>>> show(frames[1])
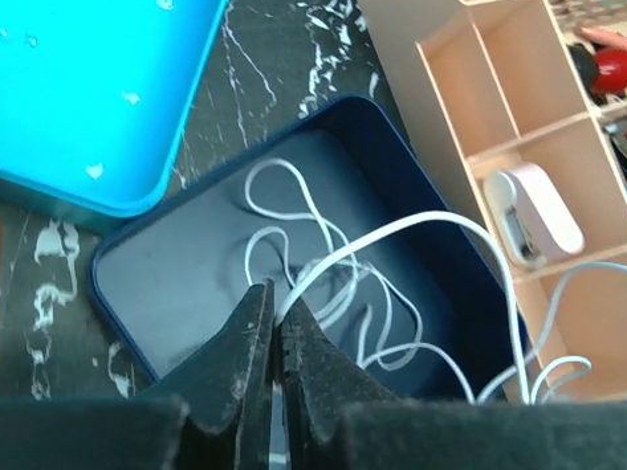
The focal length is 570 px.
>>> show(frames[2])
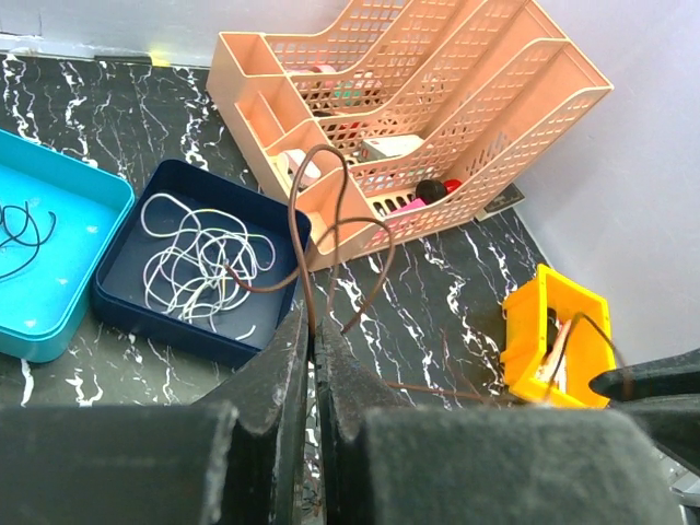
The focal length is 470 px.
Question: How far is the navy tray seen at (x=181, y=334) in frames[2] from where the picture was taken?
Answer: 433 mm

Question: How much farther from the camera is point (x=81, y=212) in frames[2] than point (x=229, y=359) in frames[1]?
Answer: 386 mm

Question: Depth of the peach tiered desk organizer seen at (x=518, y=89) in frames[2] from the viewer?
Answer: 640 mm

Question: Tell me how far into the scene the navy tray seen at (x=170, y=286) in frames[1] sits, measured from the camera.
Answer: 316 mm

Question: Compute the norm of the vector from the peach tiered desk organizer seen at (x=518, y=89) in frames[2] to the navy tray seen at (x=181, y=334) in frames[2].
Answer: 525 mm

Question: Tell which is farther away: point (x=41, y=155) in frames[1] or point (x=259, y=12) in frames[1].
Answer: Point (x=259, y=12) in frames[1]

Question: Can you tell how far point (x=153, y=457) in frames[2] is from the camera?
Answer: 30 mm

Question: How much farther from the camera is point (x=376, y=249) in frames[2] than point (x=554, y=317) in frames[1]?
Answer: 232 mm

